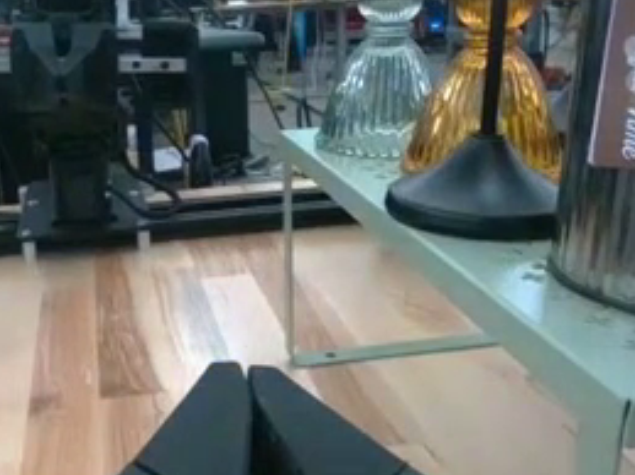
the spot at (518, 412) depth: 464 millimeters
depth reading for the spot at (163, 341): 543 millimeters
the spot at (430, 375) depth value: 503 millimeters
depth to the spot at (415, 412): 461 millimeters
